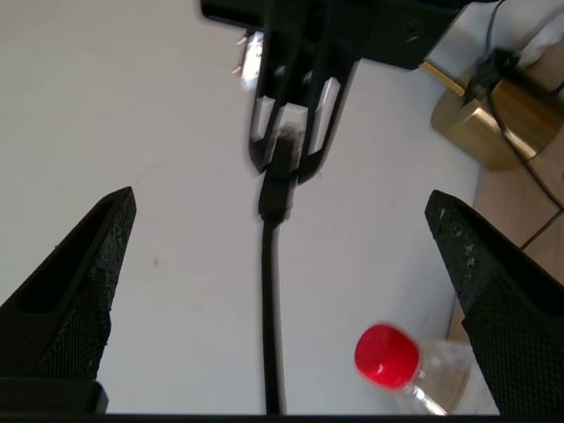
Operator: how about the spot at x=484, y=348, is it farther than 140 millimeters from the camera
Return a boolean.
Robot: false
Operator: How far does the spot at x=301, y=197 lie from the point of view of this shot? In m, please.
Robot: approximately 0.435 meters
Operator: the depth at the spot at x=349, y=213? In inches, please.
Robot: approximately 17.9 inches
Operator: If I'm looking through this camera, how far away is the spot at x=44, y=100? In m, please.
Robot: approximately 0.356 meters
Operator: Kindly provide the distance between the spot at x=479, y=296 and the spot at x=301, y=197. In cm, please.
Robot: approximately 34.3 centimeters
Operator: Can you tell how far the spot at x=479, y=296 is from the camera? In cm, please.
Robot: approximately 9.5 centimeters
